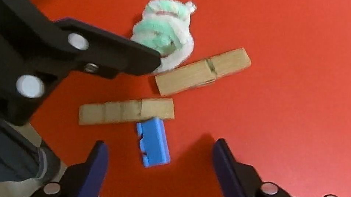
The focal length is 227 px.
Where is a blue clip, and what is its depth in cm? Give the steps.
Location: (153, 141)
Edges: (148, 120), (157, 165)
Apparent size = √((157 − 148)² + (165 − 120)²) = 46 px
Real size ≈ 2.6 cm
Depth = focal length × real size ÷ apparent size = 227 × 2.6 ÷ 46 = 12.8 cm
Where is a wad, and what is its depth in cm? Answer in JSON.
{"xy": [166, 31], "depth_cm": 11.6}
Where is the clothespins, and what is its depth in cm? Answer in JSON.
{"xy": [126, 111], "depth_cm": 13.2}
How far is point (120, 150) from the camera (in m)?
0.131
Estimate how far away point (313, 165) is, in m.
0.113
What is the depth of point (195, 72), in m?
0.132
